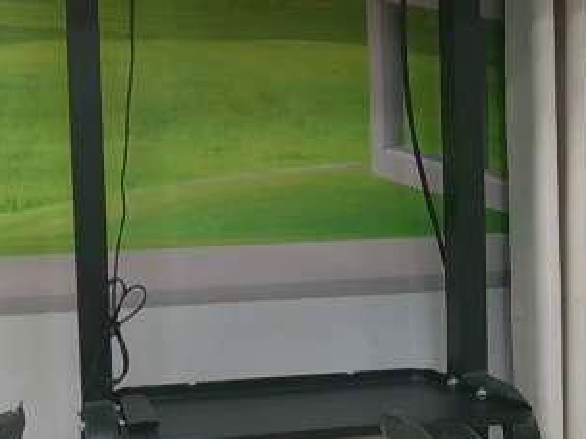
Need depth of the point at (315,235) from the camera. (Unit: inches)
45.1 inches
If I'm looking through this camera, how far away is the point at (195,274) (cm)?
109.8 centimetres
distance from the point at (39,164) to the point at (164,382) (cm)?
36.6 centimetres
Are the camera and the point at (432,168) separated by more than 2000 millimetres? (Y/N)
N
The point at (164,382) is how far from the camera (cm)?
108.8 centimetres
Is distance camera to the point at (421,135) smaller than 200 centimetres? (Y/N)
Y
